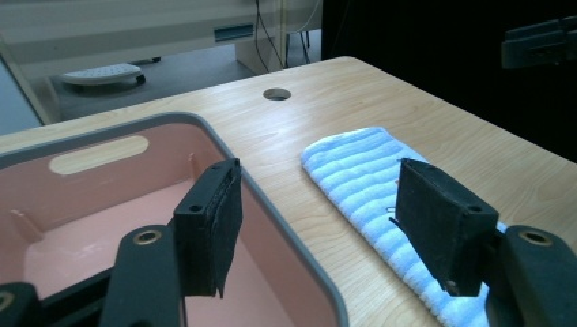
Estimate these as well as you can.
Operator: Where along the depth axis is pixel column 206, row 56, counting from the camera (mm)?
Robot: Around 2088 mm
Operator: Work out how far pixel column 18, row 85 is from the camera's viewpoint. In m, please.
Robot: Around 1.09 m
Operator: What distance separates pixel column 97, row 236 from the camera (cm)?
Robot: Around 28 cm
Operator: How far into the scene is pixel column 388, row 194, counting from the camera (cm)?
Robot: Around 32 cm
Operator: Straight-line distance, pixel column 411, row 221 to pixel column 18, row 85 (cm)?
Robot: Around 147 cm
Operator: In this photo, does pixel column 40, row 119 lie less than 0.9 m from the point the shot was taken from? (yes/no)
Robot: No
